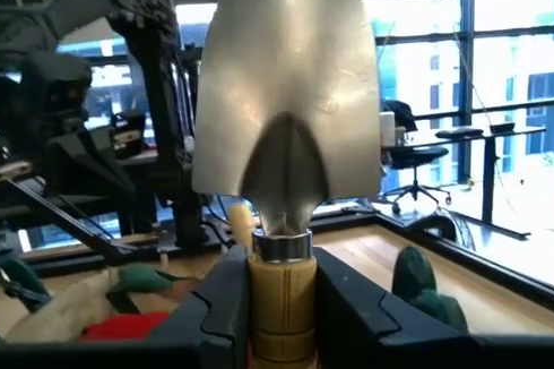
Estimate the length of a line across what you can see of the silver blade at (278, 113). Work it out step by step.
Physical span ≈ 4.4 cm
Edges: (197, 113), (378, 113)
Span in the image = 378 - 197 = 181 px
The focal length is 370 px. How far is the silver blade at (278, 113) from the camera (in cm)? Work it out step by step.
Distance = focal length * physical span / span in the image = 370 * 4.4 / 181 = 9.0 cm
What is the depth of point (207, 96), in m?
0.09
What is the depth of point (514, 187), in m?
3.68
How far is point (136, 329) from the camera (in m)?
0.19
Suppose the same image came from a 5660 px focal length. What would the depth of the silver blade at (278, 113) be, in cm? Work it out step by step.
Distance = focal length * physical span / span in the image = 5660 * 4.4 / 181 = 137.6 cm
